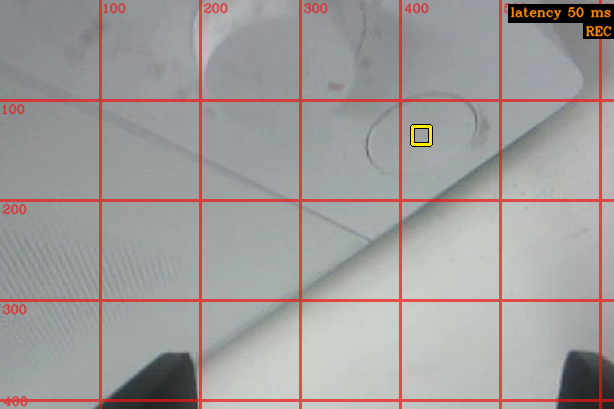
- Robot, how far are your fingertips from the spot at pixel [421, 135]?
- About 11.4 centimeters
